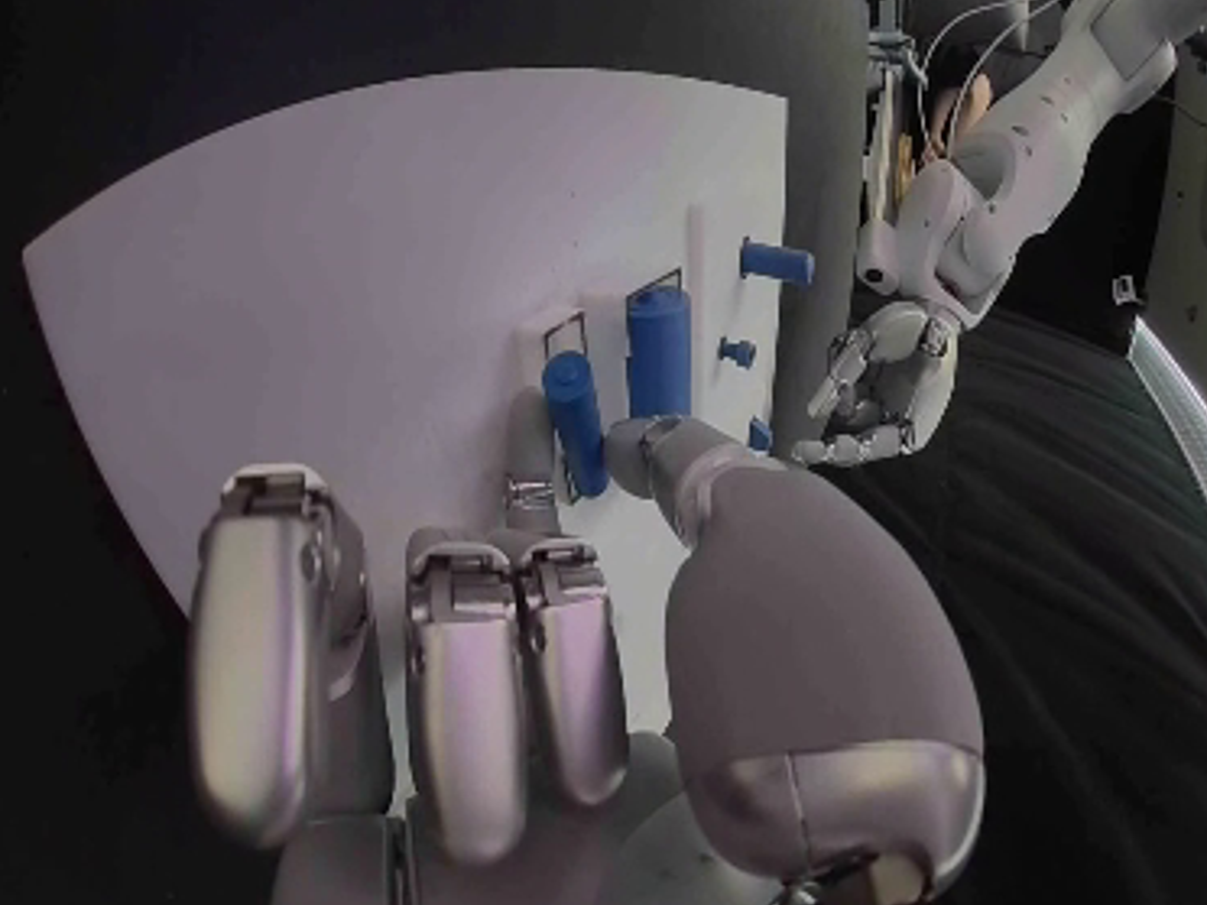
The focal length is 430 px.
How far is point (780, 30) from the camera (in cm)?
24.8
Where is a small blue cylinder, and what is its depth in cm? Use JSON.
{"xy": [566, 381], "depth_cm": 12.7}
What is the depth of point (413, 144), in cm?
9.3
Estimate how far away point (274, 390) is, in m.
0.081
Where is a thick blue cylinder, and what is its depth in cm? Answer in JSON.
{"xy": [770, 261], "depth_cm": 23.8}
